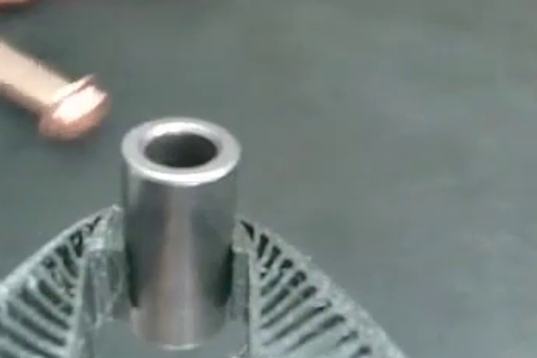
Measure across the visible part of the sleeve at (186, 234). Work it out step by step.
Physical size ≈ 1.8 cm
Endpoints: (124, 234), (232, 234)
Size in the image = 232 - 124 = 108 px
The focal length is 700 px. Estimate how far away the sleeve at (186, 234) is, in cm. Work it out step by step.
Depth = focal length × physical size / size in the image = 700 × 1.8 / 108 = 11.7 cm
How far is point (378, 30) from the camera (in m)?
0.246
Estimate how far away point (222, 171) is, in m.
0.108
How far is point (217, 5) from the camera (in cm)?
25.0
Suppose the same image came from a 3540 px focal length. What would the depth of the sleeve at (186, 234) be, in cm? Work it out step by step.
Depth = focal length × physical size / size in the image = 3540 × 1.8 / 108 = 59.0 cm
